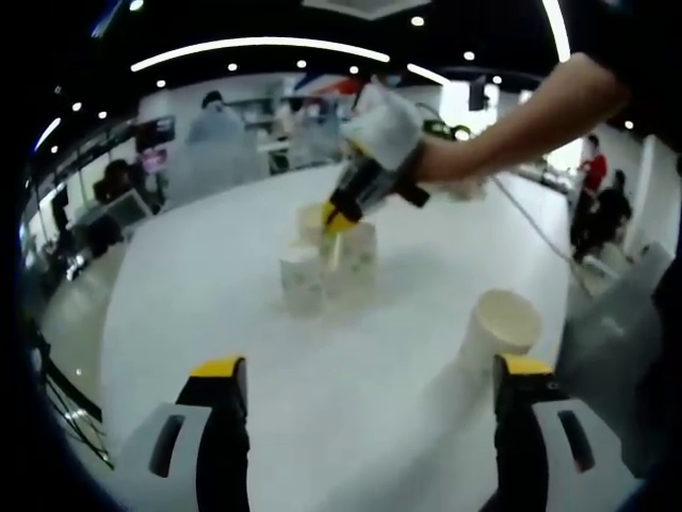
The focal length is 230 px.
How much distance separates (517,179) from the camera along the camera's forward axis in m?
1.364

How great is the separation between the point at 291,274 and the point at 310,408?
0.522ft

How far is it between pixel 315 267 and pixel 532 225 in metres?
0.730

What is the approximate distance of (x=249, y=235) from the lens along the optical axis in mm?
498

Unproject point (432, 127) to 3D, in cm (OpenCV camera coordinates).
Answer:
(23.6, -47.1, 66.9)

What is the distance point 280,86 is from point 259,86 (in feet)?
1.612

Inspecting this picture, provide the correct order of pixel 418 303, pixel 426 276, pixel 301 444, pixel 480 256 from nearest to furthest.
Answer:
pixel 301 444
pixel 418 303
pixel 426 276
pixel 480 256

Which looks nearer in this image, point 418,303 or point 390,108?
point 390,108

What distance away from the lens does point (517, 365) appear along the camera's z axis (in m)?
0.083

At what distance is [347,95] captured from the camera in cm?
453.8

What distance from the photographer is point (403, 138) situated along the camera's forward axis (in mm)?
205

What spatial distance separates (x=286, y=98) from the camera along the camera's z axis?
3.773 metres

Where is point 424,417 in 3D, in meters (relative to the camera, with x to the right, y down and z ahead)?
(0.062, 0.160, 0.188)

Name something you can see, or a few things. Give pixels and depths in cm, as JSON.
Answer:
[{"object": "lone cup", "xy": [500, 326], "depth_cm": 16.5}]

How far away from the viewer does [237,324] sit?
0.279 m

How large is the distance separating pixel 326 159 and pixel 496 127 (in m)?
2.463

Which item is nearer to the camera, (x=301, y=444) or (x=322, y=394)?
(x=301, y=444)

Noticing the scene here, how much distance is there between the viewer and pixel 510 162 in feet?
0.683
